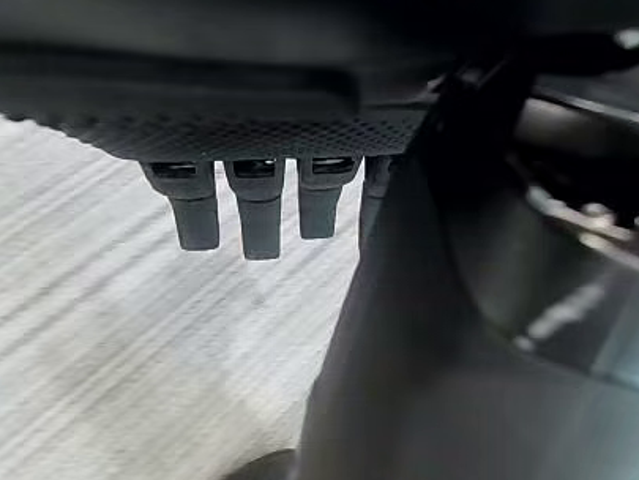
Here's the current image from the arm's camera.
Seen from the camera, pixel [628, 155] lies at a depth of 2.4 inches.
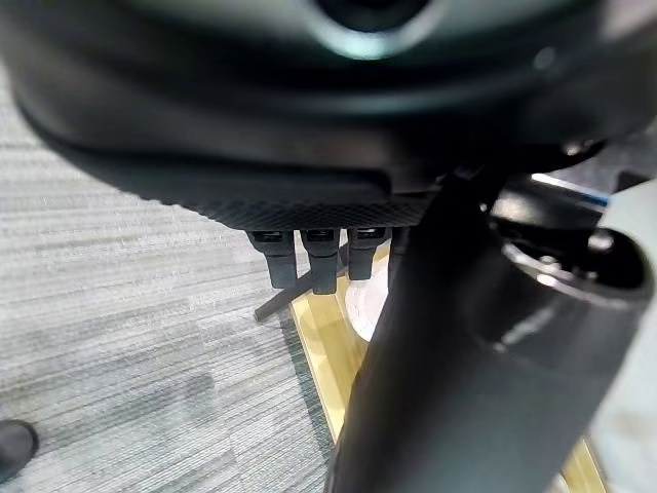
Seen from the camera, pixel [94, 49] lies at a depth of 1.6 inches.
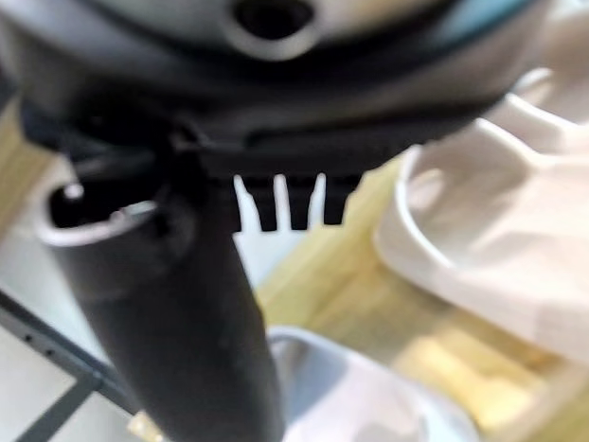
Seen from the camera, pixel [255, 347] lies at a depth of 3.3 inches.
